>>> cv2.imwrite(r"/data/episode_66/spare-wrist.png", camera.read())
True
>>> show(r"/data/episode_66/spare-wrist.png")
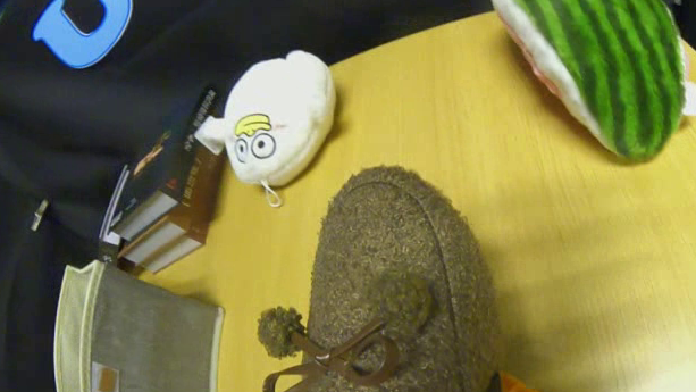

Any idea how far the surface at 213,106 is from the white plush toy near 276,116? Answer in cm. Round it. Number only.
26
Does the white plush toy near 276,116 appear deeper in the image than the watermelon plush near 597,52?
yes
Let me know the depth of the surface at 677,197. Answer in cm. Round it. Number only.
21
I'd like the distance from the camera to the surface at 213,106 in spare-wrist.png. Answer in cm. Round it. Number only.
62
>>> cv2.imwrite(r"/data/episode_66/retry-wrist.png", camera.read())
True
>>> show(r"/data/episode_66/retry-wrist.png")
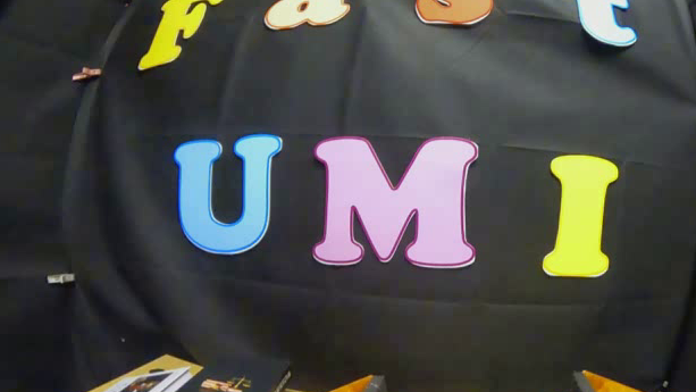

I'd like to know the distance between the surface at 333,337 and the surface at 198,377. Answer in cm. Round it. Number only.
36
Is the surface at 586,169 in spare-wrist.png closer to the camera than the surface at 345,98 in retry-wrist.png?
yes
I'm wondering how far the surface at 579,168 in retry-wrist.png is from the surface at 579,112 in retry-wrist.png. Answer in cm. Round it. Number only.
17
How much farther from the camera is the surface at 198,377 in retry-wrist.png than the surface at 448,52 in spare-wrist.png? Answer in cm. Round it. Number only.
12
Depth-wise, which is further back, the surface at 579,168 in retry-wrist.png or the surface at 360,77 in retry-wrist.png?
surface at 360,77 in retry-wrist.png
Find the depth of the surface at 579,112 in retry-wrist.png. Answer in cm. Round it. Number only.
76
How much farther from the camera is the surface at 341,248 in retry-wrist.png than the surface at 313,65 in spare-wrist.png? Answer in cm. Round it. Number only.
37
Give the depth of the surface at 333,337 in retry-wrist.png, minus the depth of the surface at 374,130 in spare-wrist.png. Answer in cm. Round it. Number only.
38
